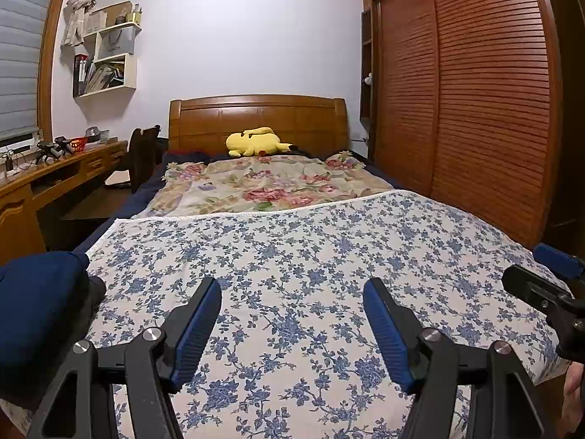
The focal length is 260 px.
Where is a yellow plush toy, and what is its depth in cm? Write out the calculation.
Pixel: (256, 141)
Endpoints: (225, 144), (280, 139)
Apparent span = √((280 - 225)² + (144 - 139)²) = 55 px
Actual span ≈ 39.2 cm
Depth = focal length · actual span / apparent span = 260 · 39.2 / 55 = 185.3 cm
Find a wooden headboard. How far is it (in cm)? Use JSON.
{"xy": [256, 114], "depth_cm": 189.8}
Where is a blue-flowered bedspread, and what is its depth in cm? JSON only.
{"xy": [298, 255], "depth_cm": 70.1}
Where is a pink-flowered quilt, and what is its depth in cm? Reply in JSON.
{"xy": [264, 187], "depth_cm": 131.4}
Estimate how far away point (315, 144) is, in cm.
201.8
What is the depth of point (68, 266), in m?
0.358
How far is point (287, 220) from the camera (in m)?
0.917
